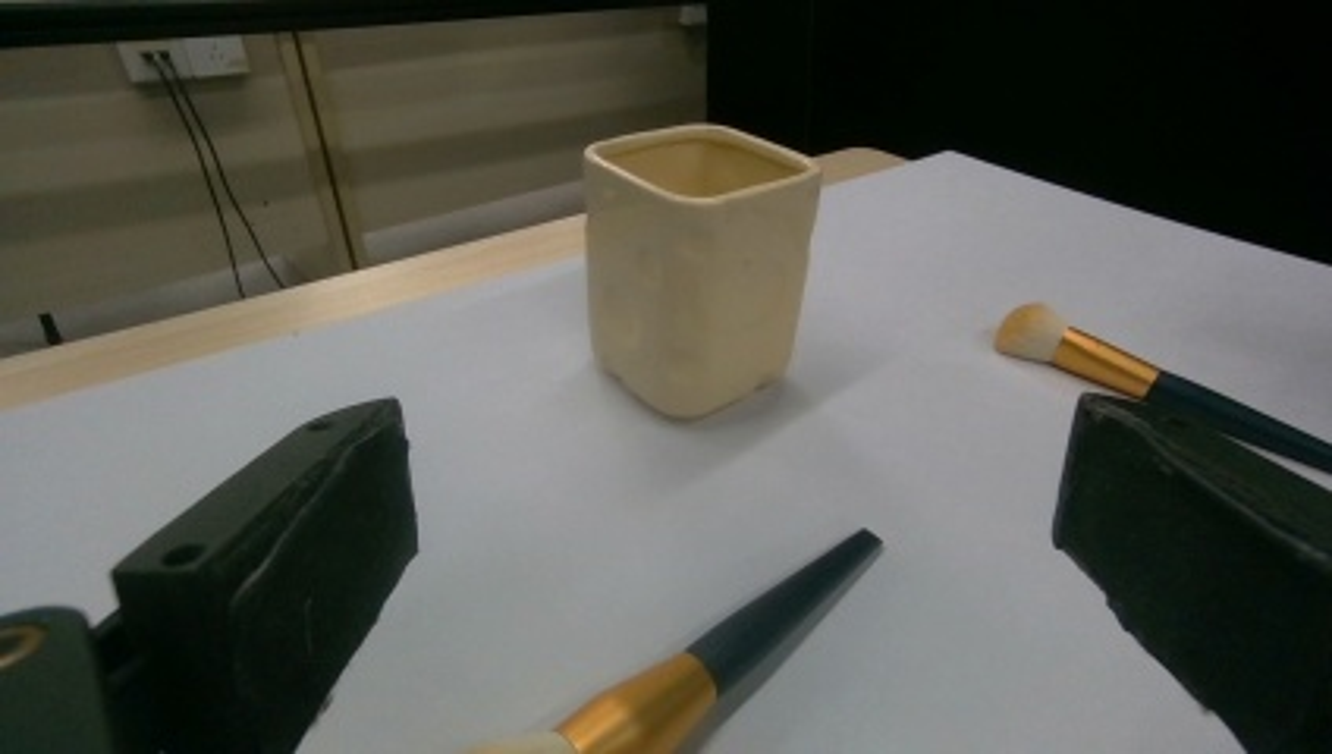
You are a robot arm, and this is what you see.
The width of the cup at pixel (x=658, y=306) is ten centimetres.
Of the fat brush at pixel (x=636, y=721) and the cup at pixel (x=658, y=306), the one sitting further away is the cup.
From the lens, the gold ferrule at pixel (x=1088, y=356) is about thirty-five centimetres away.
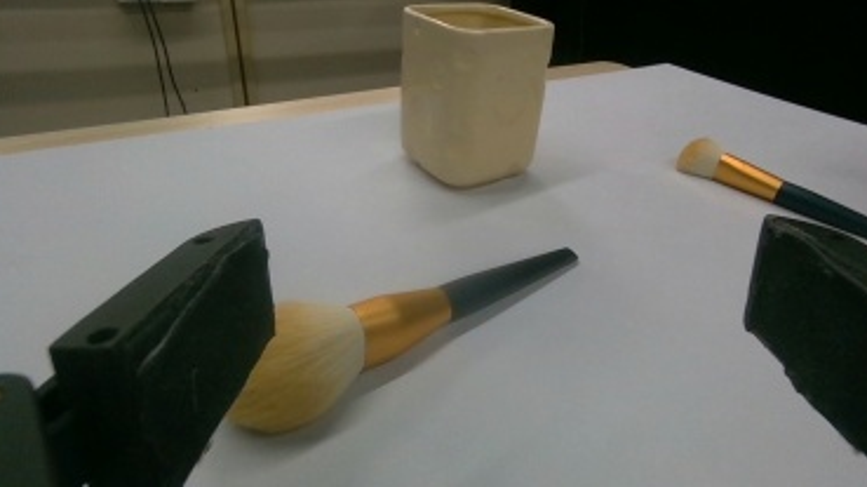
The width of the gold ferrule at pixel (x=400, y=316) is two centimetres.
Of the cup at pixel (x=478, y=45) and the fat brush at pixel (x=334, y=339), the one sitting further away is the cup.
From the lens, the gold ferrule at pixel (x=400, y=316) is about twenty-one centimetres away.
